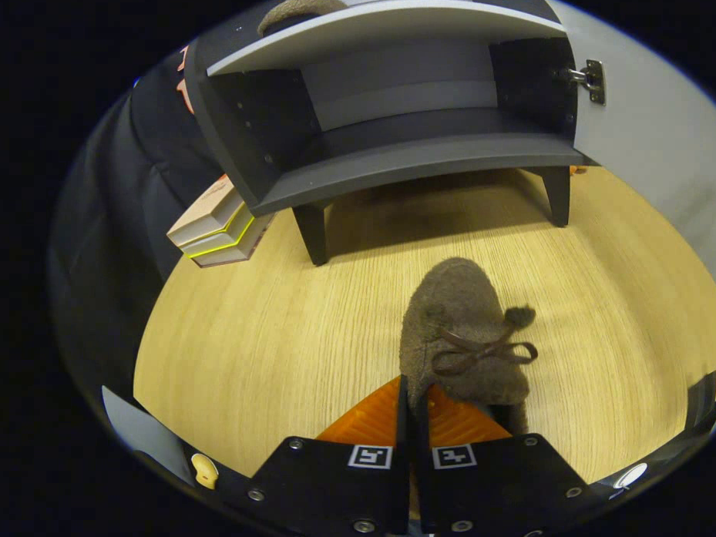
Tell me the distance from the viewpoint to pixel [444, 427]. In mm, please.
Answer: 77 millimetres.
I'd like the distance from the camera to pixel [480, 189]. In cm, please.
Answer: 31.6 centimetres.
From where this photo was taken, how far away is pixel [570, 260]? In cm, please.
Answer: 18.9 centimetres.
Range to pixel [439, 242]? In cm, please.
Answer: 27.0 centimetres.
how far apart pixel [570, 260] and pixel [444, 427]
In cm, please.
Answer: 23.0 centimetres.
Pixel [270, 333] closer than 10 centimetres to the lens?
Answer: No.
